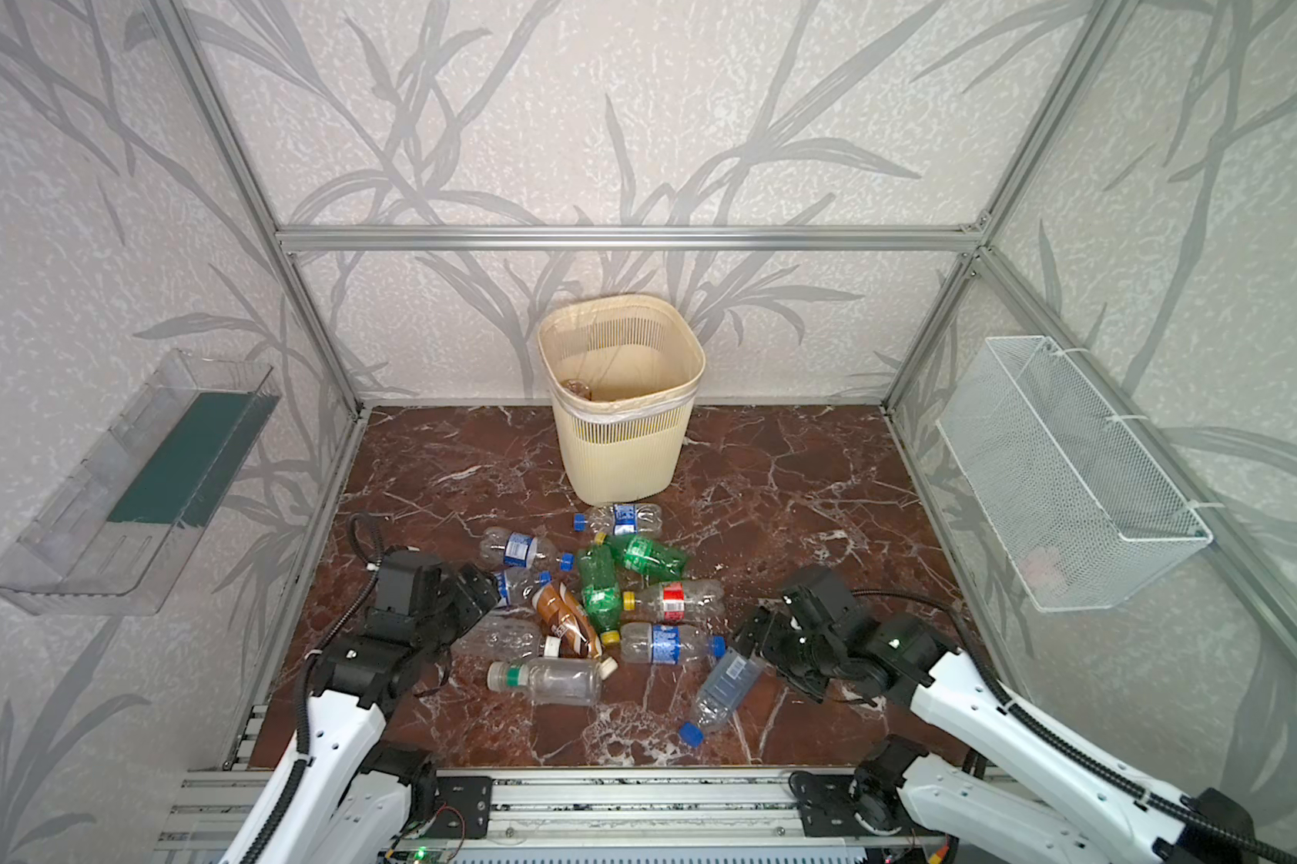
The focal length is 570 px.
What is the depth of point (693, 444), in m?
1.175
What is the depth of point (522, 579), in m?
0.915
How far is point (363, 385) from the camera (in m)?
1.244
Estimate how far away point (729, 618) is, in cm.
92.8
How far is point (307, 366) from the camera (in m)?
1.115
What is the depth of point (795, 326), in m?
1.149
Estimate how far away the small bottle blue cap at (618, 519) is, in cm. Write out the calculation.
Edge pixels: (572, 519), (664, 519)
True size ≈ 16.5 cm
Size in pixels = 664 − 572 = 92 px
Distance = focal length × true size / size in pixels = 570 × 16.5 / 92 = 102.2 cm
